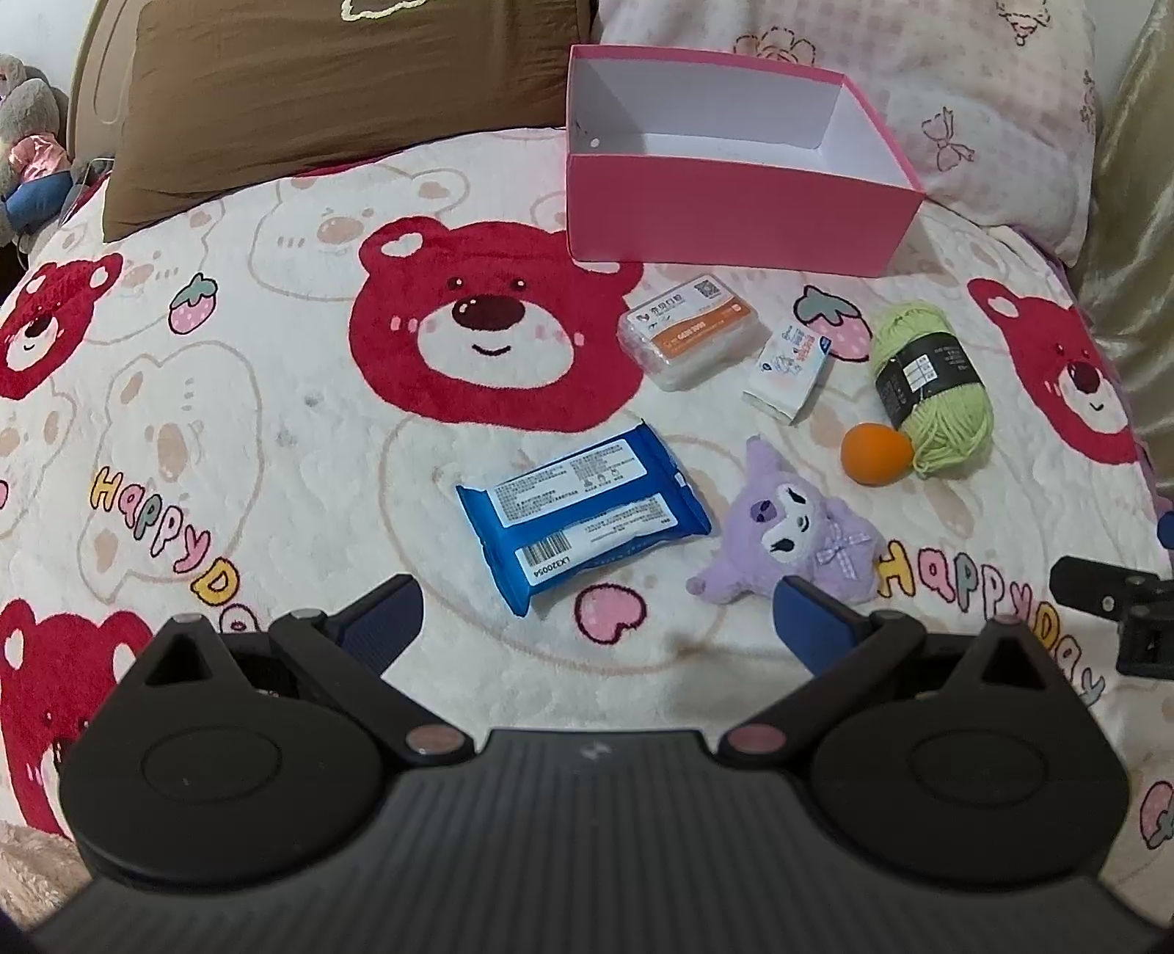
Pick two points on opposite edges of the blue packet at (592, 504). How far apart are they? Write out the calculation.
True size ~ 12.3 cm
Endpoints: (483, 554), (677, 467)
Apparent size = sqrt((677 - 483)**2 + (554 - 467)**2) = 213 px
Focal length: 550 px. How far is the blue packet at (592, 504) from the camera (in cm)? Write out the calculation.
Distance from the camera = focal length * true size / apparent size = 550 * 12.3 / 213 = 31.8 cm
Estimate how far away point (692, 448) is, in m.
0.345
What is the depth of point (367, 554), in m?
0.296
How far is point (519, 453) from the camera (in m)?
0.336
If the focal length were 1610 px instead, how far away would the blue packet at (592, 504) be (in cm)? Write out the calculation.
Distance from the camera = focal length * true size / apparent size = 1610 * 12.3 / 213 = 93.0 cm
